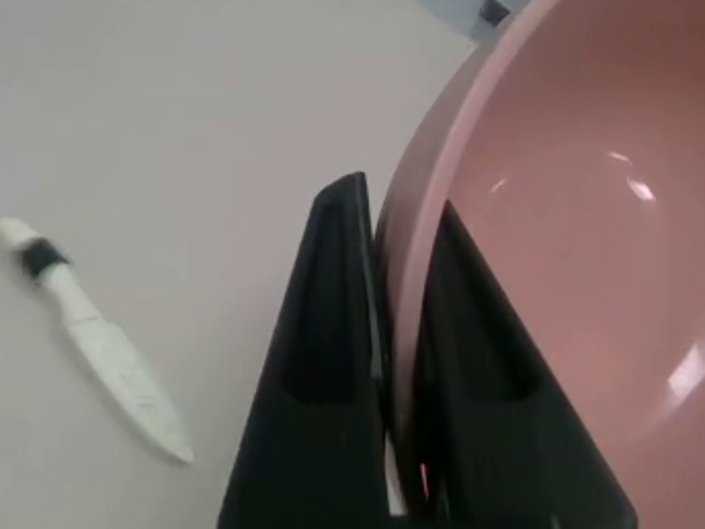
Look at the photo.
**Question:** In three-dimensional space, how far apart are the white spoon located at <99, 343> and the pink bowl located at <662, 267>?
**Answer:** 12.5 inches.

**Question:** Give the depth of pixel <361, 111> relative to the camera.
**Answer:** 25.7 inches.

**Question:** Pixel <650, 33> or the pink bowl located at <662, 267>, farther from camera?
**Answer:** The pink bowl located at <662, 267>.

**Question:** If I'm looking through this camera, how far away is the white spoon located at <99, 343>?
**Answer:** 15.1 inches.

**Question:** I want to know how far pixel <185, 298> is from the camera.
**Answer:** 17.1 inches.

